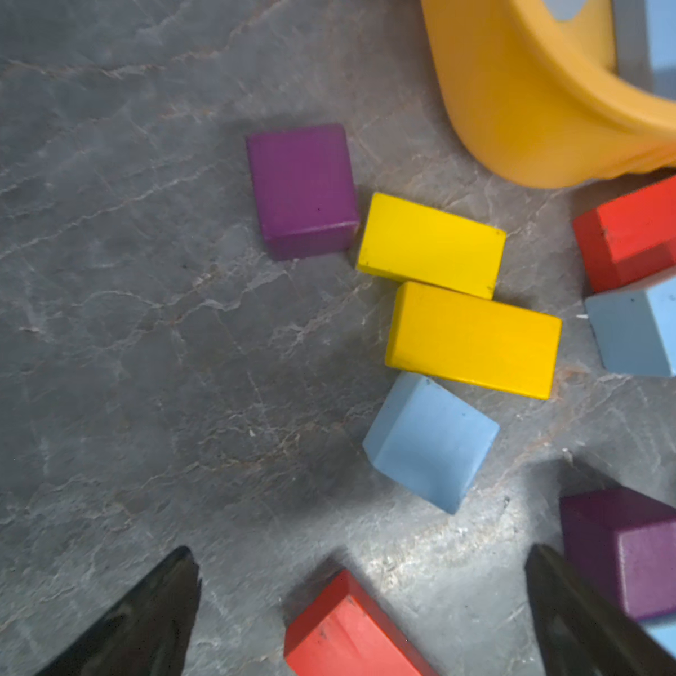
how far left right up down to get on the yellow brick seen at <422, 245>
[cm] Shift 2.1cm to the right and 5.6cm up.
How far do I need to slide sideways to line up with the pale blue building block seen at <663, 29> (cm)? Maybe 11.1cm to the right.
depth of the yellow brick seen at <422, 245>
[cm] It's about 13.2cm away.
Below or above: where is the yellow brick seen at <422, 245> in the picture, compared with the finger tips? In the picture, the yellow brick seen at <422, 245> is above the finger tips.
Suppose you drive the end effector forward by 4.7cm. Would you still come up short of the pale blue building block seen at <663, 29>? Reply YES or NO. YES.
